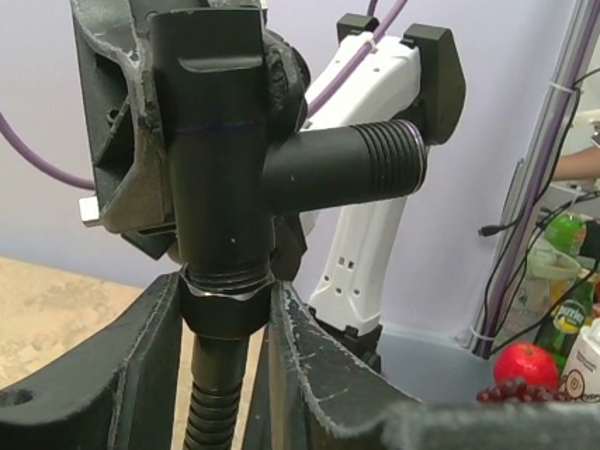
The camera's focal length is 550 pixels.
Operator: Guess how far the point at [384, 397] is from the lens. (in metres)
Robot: 0.076 metres
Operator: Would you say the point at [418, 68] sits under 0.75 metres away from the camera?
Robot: yes
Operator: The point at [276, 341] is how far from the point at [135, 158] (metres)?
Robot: 0.061 metres
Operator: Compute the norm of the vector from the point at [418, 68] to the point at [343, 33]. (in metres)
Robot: 0.070 metres
